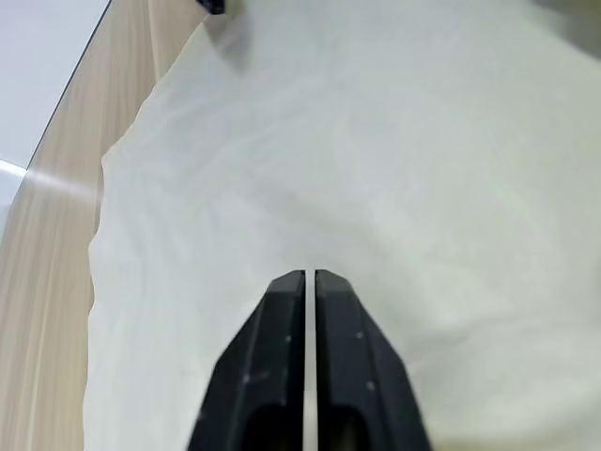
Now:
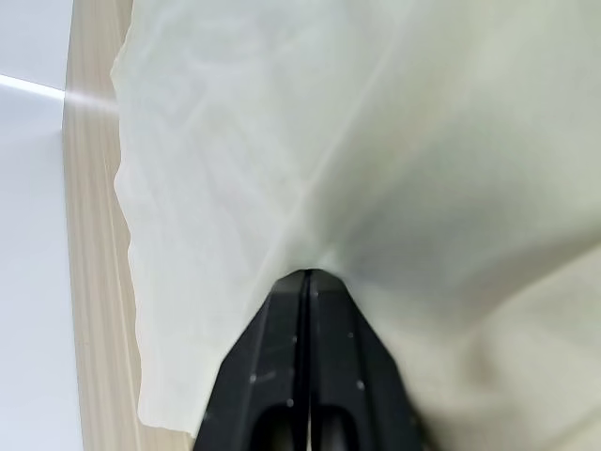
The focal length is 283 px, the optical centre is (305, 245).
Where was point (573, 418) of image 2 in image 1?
out of view
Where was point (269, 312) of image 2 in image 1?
on the gripper
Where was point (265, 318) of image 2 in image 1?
on the gripper
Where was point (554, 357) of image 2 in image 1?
out of view
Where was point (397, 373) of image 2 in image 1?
on the gripper
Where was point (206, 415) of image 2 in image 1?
on the gripper
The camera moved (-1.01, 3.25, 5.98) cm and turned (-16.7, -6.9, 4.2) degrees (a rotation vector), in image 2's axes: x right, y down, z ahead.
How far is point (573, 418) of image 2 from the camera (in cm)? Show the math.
In image 1: out of view, so can't triangulate
Estimated depth ≈ 6.4 cm
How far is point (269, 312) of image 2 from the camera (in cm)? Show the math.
In image 1: it moves with the camera, so can't triangulate
Estimated depth ≈ 6.8 cm
